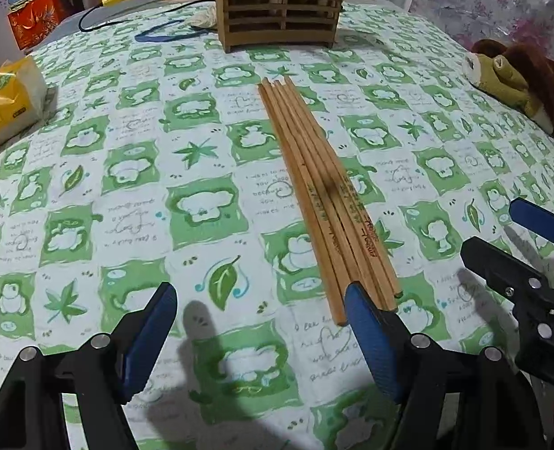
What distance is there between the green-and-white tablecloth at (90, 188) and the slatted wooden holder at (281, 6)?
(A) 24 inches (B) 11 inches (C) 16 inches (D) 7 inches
B
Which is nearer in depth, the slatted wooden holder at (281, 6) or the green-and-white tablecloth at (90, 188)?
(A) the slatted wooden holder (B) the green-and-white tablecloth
B
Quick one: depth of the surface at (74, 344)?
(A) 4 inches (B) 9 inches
A
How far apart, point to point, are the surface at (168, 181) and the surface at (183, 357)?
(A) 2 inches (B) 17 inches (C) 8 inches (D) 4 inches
D
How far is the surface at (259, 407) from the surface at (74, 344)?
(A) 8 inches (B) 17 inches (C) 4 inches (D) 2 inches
C
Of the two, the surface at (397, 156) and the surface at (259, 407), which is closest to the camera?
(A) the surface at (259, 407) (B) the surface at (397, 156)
A
